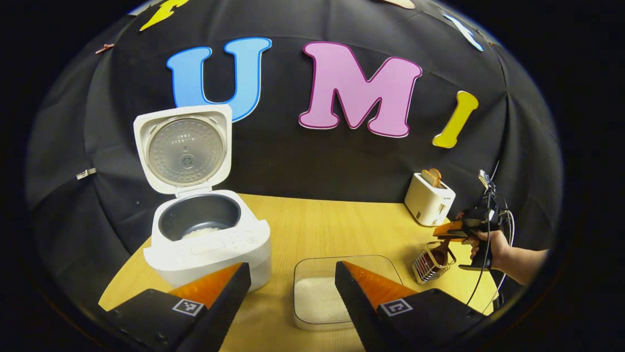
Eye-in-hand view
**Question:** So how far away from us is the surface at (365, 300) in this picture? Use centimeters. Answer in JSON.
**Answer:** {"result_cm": 7.8}

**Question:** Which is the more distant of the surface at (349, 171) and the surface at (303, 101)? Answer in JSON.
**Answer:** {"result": "surface at (349, 171)"}

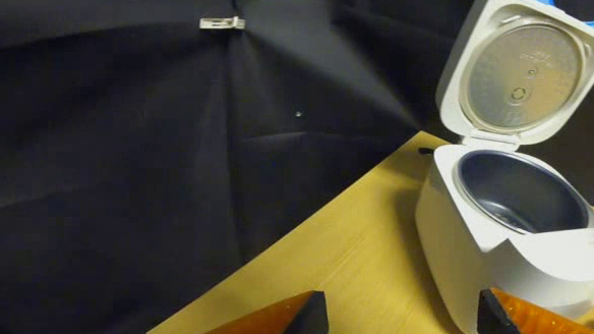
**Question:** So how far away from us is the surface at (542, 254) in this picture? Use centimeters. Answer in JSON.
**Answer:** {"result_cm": 20.2}

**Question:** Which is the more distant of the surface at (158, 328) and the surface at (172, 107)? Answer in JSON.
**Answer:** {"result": "surface at (172, 107)"}

